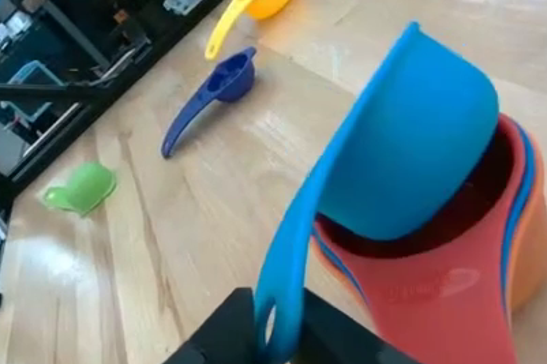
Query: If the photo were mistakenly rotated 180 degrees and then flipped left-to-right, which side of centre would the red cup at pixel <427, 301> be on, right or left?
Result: Right.
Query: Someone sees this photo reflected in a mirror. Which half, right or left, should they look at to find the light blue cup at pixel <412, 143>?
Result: Left.
